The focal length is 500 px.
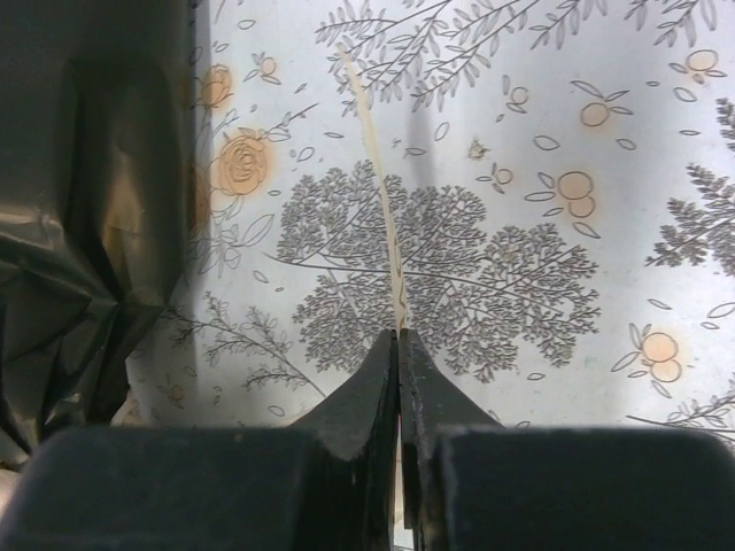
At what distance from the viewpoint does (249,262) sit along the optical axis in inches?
8.85

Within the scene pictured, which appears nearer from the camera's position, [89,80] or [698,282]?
[698,282]

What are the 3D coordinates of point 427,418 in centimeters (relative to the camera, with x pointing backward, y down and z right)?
(-8.1, 2.3, 1.0)

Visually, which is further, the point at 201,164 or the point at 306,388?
the point at 201,164

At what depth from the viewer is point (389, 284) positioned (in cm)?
19.5

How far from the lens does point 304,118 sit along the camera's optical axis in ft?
0.690

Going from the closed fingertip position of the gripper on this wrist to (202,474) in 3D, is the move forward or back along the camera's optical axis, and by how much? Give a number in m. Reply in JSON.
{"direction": "back", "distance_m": 0.116}

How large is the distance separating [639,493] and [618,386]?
0.147 metres

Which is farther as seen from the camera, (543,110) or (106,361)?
(106,361)

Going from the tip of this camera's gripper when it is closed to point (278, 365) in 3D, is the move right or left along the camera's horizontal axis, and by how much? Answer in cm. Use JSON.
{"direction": "left", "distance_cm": 4.8}

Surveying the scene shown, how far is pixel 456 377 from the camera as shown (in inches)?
7.24

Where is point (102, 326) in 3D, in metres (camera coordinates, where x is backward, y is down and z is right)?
(-0.194, 0.019, -0.100)

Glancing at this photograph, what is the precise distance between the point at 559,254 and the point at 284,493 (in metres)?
0.154

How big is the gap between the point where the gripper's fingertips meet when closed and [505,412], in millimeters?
57

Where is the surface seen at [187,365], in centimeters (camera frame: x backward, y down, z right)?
(-24.3, 4.3, -8.6)

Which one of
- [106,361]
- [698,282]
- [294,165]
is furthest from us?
[294,165]

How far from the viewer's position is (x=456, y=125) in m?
0.182

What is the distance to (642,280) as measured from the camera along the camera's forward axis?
0.508ft

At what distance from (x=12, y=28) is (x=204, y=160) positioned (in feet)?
0.262

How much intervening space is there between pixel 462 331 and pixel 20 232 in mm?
163

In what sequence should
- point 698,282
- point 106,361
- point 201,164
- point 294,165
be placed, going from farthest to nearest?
point 201,164 → point 294,165 → point 106,361 → point 698,282

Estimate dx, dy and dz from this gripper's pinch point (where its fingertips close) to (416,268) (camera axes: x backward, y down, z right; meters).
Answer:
(-0.041, -0.023, 0.009)

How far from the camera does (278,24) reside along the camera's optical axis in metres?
0.216

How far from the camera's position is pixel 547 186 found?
0.168 m

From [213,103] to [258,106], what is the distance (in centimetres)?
2.6

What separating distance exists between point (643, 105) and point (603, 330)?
7.4 centimetres

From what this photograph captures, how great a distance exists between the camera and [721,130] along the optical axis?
0.473 ft
